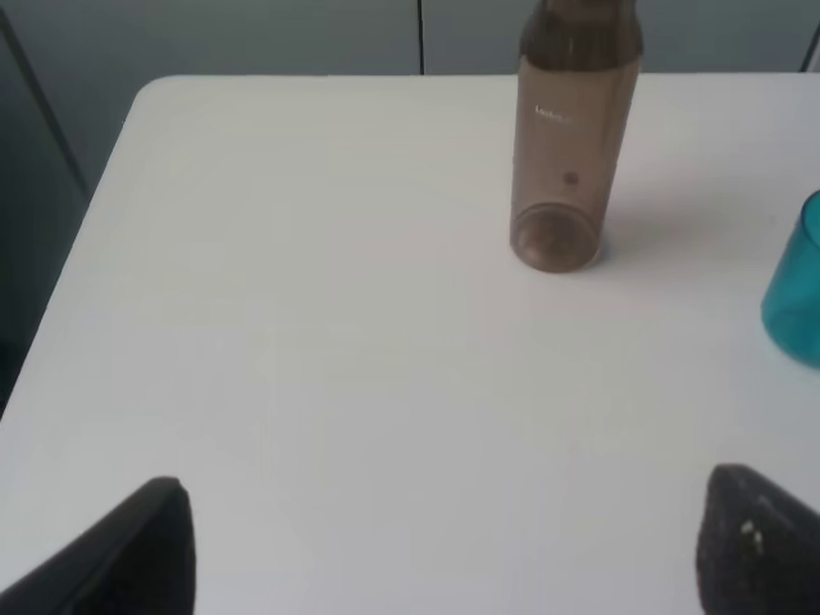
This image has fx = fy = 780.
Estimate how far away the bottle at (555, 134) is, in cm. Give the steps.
Physical size ≈ 6.1 cm
Opposite edges: (515, 132), (623, 138)
Size in pixels = √((623 - 515)² + (138 - 132)²) = 108 px
Distance = focal length × physical size / size in pixels = 780 × 6.1 / 108 = 44.1 cm
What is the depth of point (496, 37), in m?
0.767
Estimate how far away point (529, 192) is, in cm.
48.2
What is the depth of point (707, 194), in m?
0.570
